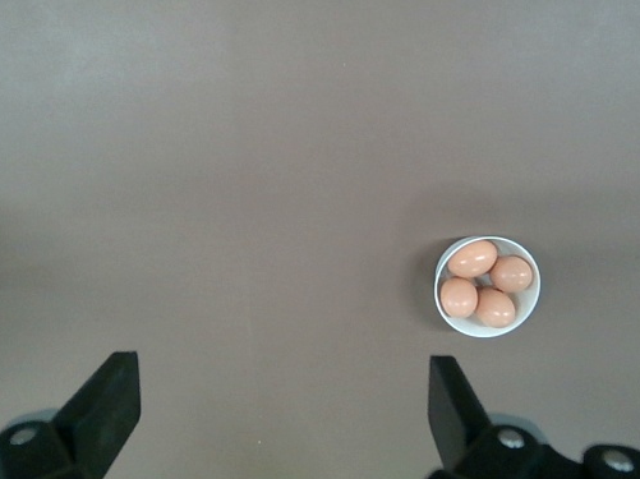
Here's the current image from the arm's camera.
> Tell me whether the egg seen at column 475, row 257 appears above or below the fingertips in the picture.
above
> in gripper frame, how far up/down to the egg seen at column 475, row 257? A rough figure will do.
0.06m down
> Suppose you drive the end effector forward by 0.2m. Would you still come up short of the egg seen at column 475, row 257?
yes
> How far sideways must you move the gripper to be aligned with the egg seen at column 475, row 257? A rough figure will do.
0.19m right
